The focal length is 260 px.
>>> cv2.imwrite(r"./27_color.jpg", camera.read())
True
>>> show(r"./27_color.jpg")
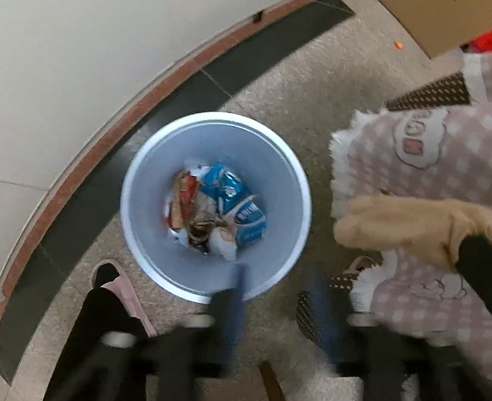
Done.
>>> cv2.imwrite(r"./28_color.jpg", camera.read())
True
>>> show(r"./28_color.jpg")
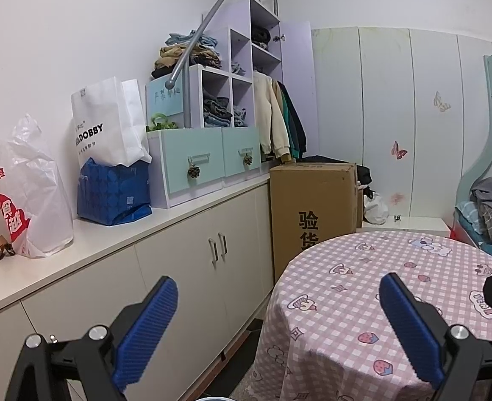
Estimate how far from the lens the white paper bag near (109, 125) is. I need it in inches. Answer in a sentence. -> It's about 30.4 inches away.
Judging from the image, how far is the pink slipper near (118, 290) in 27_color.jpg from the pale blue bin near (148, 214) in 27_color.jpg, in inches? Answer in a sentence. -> It comes to 8.8 inches.
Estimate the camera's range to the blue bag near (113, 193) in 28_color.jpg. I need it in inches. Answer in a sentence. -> That's 31.5 inches.
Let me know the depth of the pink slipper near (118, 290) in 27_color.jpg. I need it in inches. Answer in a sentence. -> It's roughly 19.2 inches from the lens.
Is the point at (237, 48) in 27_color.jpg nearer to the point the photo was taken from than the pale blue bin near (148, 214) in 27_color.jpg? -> no
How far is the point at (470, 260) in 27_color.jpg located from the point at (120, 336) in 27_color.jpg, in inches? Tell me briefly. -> Straight line: 4.9 inches.
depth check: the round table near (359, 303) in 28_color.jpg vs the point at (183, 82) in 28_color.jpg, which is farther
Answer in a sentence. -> The more distant is the point at (183, 82) in 28_color.jpg.
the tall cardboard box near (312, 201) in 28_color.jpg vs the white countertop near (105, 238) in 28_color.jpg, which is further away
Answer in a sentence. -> That would be the tall cardboard box.
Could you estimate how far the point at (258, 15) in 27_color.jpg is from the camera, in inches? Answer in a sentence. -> The point at (258, 15) in 27_color.jpg sits about 22.8 inches away.
